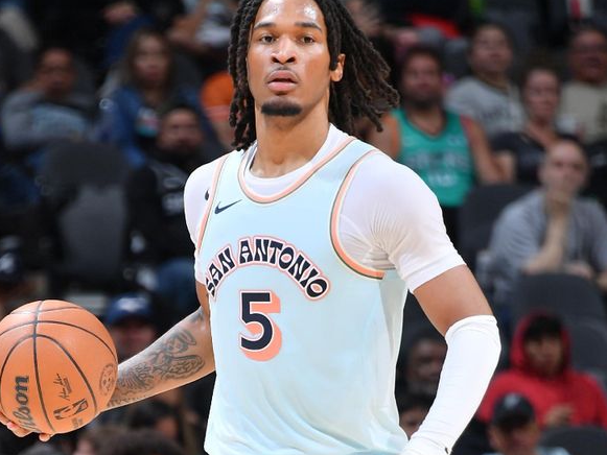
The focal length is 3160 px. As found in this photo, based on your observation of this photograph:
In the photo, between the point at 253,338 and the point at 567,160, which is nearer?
the point at 253,338

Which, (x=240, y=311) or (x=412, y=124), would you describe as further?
(x=412, y=124)

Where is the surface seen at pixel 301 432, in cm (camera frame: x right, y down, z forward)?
(0, 47, 724)

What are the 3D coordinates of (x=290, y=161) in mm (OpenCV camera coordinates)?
(-30, -160, 7636)

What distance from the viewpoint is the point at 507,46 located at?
2040 centimetres

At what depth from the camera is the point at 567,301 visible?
57.1 feet

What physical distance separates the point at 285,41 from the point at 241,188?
40 centimetres

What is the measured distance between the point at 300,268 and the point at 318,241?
75mm

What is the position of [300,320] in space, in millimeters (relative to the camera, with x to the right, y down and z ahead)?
(-7, 215, 7275)

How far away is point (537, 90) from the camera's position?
1971 cm

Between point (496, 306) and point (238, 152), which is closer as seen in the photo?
point (238, 152)

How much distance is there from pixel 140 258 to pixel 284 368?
1038cm

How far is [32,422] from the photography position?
306 inches

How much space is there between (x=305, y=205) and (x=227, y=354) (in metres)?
0.41

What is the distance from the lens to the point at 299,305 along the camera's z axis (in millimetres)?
7271

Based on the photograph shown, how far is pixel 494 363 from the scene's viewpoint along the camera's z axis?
7.01 metres

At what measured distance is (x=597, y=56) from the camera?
21041 millimetres

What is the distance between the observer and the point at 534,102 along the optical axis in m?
19.7

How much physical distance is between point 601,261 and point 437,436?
38.2 feet

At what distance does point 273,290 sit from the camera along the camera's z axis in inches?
288

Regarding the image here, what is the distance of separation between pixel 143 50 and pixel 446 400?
1219 cm
